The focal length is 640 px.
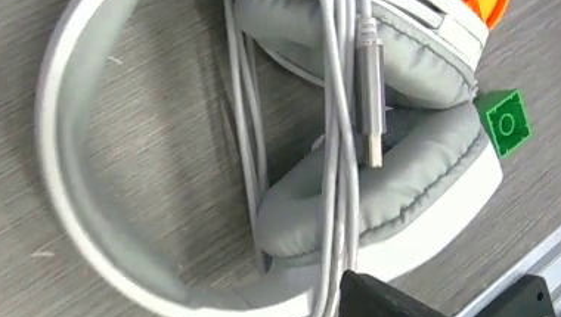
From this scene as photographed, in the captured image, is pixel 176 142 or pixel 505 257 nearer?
pixel 176 142

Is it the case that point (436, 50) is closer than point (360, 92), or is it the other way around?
point (360, 92)

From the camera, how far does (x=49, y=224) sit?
273mm

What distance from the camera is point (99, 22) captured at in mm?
238

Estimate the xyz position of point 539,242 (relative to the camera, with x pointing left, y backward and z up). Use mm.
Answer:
(-177, -479, -60)

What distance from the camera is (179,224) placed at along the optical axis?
1.027 feet

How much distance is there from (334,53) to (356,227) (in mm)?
69

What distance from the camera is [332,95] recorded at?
0.836 feet

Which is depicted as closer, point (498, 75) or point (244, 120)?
point (244, 120)

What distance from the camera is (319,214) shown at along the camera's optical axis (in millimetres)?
281

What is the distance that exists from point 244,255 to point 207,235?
2.6 centimetres

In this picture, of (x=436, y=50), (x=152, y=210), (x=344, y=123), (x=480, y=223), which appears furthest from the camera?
(x=480, y=223)

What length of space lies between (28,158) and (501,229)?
0.320 meters

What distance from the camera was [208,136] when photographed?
0.322m

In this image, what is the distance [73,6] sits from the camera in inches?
9.21

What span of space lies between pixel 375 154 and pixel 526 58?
24.6 cm

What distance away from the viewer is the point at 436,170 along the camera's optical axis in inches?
11.17

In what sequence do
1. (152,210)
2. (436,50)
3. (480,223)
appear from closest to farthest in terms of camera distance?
(436,50) → (152,210) → (480,223)

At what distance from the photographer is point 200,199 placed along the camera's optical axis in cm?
32.0

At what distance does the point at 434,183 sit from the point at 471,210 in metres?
0.022

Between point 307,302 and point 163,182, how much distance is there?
0.296 feet

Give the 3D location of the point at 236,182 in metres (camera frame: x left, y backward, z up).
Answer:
(0.023, -0.333, -0.012)

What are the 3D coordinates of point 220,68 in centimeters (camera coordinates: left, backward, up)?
(3.1, -32.5, 4.5)
